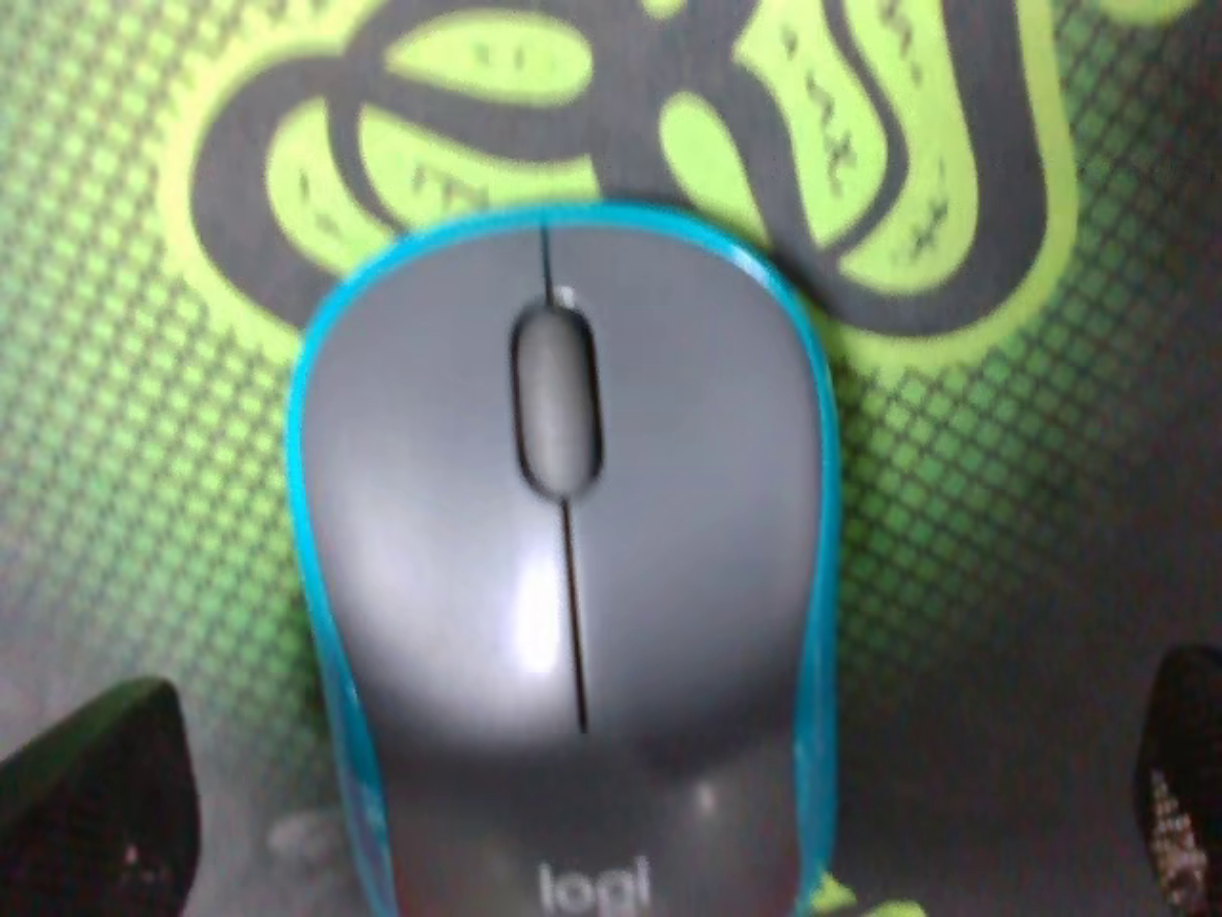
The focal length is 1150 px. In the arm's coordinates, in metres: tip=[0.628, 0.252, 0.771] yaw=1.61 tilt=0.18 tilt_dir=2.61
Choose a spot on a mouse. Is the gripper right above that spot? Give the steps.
Mouse: at (562, 440)
Going straight down, the gripper lands at: (653, 748)
Error right in the image ≈ -0.010 m
Error up in the image ≈ 0.034 m
Image right, in the arm's axes = (cos(yaw), sin(yaw)) = (cos(1.61), sin(1.61)) = (-0.039, 0.999)
Image up, in the arm's axes = (-sin(yaw), cos(yaw)) = (-0.999, -0.039)
Move = error right × image right + error up × image up = -0.010 × (-0.039, 0.999) + 0.034 × (-0.999, -0.039) = (-0.034, -0.011) m
Goal = tip + move = (0.628, 0.252) + (-0.034, -0.011) = (0.594, 0.241) m
Length of the move = √((-0.034)² + (-0.011)²) = 0.036 m
Lined up (within 0.02 m)? 0.036 ≥ 0.02, so no
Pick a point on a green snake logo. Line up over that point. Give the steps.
Green snake logo: at (881, 142)
Going straight down, the gripper lands at: (653, 748)
Error right in the image ≈ 0.028 m
Error up in the image ≈ 0.063 m
Image right, in the arm's axes = (cos(yaw), sin(yaw)) = (cos(1.61), sin(1.61)) = (-0.039, 0.999)
Image up, in the arm's axes = (-sin(yaw), cos(yaw)) = (-0.999, -0.039)
Move = error right × image right + error up × image up = 0.028 × (-0.039, 0.999) + 0.063 × (-0.999, -0.039) = (-0.064, 0.026) m
Goal = tip + move = (0.628, 0.252) + (-0.064, 0.026) = (0.564, 0.278) m
Length of the move = √((-0.064)² + 0.026²) = 0.069 m
Lined up before moving (within 0.02 m)? 0.069 ≥ 0.02, so no
